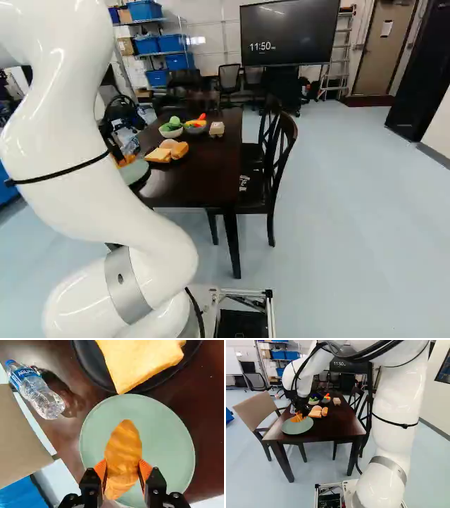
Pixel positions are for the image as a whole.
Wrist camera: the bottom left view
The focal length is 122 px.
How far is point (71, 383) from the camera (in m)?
0.300
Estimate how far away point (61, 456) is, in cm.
37.4
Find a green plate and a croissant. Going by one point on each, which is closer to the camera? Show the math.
Green plate: pixel (168, 434), depth ≈ 23.0 cm
Croissant: pixel (122, 450), depth ≈ 16.8 cm
Comparison: 16.8 < 23.0
Closer to the camera: croissant
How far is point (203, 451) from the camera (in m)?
0.221
